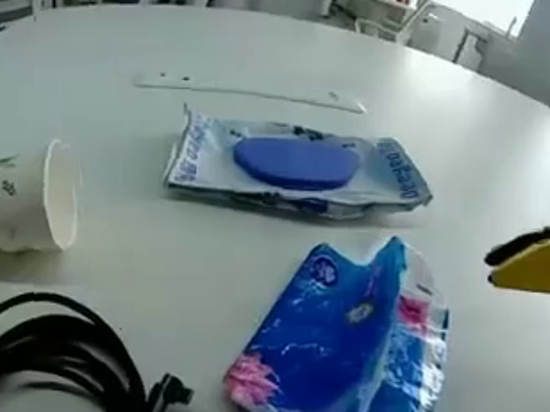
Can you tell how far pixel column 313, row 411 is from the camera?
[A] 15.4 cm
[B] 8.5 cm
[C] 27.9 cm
A
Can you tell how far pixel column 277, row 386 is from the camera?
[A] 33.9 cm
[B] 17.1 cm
B
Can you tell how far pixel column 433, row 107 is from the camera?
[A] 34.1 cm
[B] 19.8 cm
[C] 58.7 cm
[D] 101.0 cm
C
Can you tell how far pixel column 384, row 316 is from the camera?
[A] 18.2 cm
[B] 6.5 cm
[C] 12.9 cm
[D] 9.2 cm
A
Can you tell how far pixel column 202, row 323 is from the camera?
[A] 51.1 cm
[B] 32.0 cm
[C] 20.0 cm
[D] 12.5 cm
C
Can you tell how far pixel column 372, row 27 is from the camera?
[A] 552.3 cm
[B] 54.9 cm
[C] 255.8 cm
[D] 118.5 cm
C
